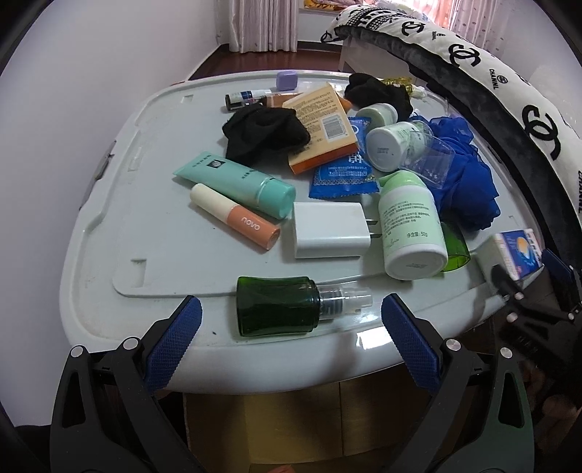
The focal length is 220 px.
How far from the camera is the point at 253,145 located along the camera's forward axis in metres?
0.196

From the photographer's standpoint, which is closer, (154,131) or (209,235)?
(209,235)

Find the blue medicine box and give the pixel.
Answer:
(517,251)

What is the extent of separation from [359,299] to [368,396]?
413 millimetres

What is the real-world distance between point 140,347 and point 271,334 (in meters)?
0.093

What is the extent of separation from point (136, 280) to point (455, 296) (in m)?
0.276

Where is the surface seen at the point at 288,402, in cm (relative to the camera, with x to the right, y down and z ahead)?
(-0.7, 34.6, 37.4)

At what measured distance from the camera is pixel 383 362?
13.3 cm

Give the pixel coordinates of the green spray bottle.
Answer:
(278,309)

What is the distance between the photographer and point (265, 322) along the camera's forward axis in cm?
12.7

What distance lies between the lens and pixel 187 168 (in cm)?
19.4

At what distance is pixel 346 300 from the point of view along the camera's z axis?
136 mm

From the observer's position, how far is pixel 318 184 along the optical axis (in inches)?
7.89

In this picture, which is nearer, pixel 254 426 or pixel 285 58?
pixel 254 426

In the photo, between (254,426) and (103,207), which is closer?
(103,207)

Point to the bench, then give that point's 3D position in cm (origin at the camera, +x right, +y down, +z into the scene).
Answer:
(109,233), at (-18.2, -0.3, 16.8)

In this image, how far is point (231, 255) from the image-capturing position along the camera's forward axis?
0.167m

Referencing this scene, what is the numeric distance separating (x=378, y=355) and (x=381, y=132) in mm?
200

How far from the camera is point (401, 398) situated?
36.6cm

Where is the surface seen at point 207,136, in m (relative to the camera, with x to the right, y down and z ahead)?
(-0.103, -0.121, 0.241)
